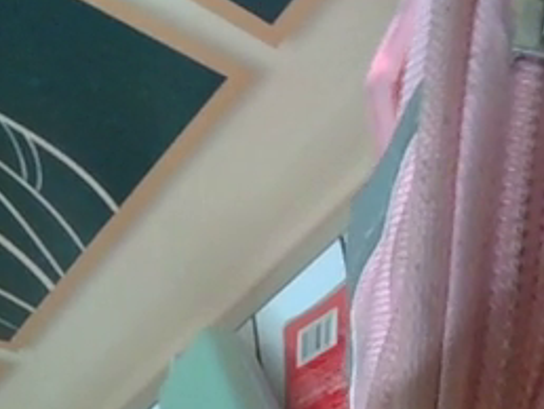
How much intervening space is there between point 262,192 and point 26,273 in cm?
18.3

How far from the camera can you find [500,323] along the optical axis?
0.09 metres

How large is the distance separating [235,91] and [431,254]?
43.6 cm

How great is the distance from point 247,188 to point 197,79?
9.3cm

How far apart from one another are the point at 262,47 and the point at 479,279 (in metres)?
0.42

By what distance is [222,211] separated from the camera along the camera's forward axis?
58.6 cm

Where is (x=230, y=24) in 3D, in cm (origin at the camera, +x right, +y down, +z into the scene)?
(-2.1, -9.8, 48.2)

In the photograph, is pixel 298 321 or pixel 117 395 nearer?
pixel 298 321

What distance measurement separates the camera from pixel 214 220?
590mm

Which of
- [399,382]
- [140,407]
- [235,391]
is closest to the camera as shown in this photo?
[399,382]

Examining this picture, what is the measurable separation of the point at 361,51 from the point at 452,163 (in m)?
0.42

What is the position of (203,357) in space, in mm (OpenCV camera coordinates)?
(-44, 100, 541)

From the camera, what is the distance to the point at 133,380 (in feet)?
2.34

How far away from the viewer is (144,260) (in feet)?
2.01

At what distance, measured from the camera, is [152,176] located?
1.832 feet

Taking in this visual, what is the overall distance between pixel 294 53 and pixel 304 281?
0.15 metres

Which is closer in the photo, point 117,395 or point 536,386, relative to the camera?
point 536,386

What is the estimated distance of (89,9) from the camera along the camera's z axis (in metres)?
0.47

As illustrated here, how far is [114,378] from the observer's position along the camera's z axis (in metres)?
0.72

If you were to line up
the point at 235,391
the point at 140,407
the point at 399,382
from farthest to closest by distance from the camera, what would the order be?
1. the point at 140,407
2. the point at 235,391
3. the point at 399,382

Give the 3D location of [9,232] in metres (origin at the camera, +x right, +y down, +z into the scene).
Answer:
(-0.176, 0.021, 0.586)

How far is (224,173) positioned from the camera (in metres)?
0.56

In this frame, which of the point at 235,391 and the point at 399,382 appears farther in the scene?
the point at 235,391
